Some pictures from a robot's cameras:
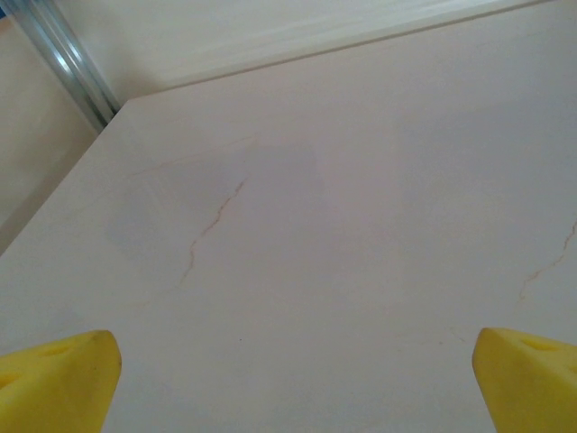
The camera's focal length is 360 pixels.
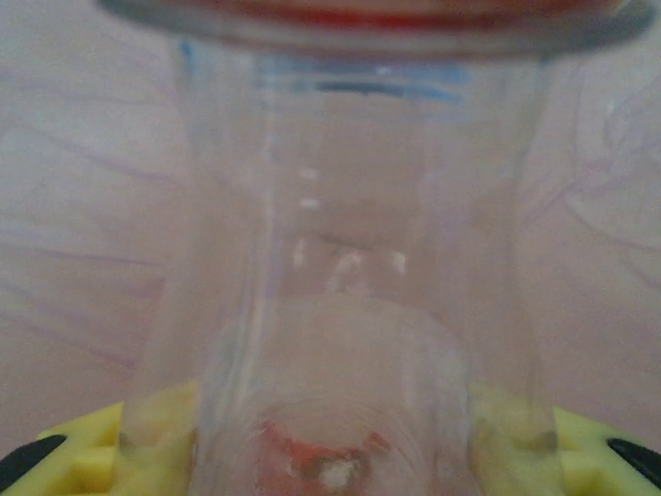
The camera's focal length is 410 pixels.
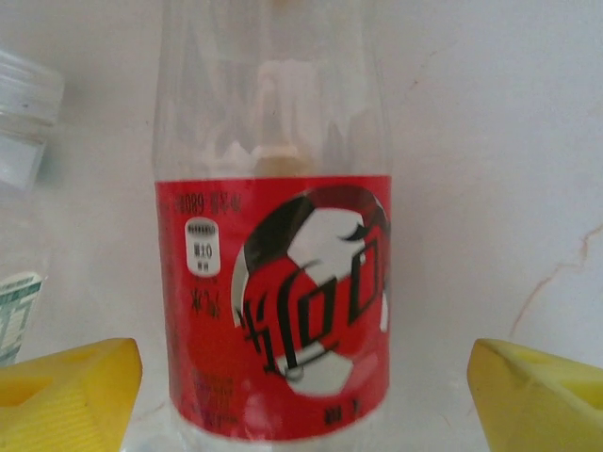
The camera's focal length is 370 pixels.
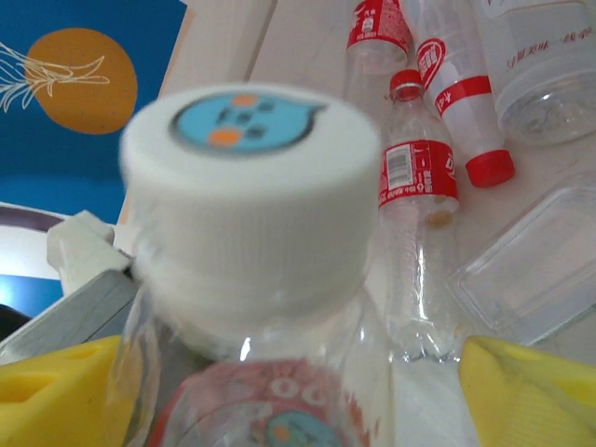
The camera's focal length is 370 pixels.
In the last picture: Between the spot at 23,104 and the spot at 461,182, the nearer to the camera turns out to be the spot at 461,182.
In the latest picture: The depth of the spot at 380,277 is 34.3 cm.
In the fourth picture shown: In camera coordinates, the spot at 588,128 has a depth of 23.7 cm.
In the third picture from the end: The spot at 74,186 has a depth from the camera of 13.1 cm.
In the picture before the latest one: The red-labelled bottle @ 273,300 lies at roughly 8.6 cm from the camera.
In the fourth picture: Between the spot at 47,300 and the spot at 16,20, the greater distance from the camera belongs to the spot at 47,300.
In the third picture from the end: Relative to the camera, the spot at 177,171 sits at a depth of 15.5 cm.
